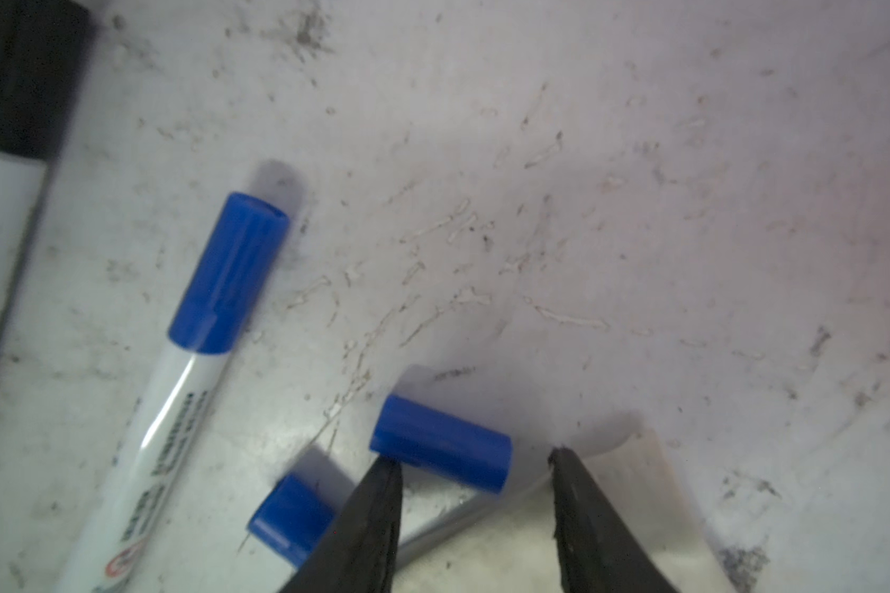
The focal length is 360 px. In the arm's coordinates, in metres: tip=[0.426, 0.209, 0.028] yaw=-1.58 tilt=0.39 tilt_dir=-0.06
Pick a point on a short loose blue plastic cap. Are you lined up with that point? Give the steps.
Short loose blue plastic cap: pixel (439, 450)
Where the gripper would land: (467, 469)
Error right in the picture ≈ -0.007 m
Error up in the picture ≈ 0.008 m
Picture right, in the arm's axes = (cos(yaw), sin(yaw)) = (cos(-1.58), sin(-1.58)) = (-0.009, -1.000)
Picture up, in the arm's axes = (-sin(yaw), cos(yaw)) = (1.000, -0.009)
Move = error right · picture right + error up · picture up = -0.007 · (-0.009, -1.000) + 0.008 · (1.000, -0.009) = (0.008, 0.007) m
New position = tip + move = (0.426, 0.209) + (0.008, 0.007) = (0.434, 0.216) m
Length of the move = √(0.008² + 0.007²) = 0.011 m
Lined up (within 0.02 m)? 0.011 < 0.02, so yes
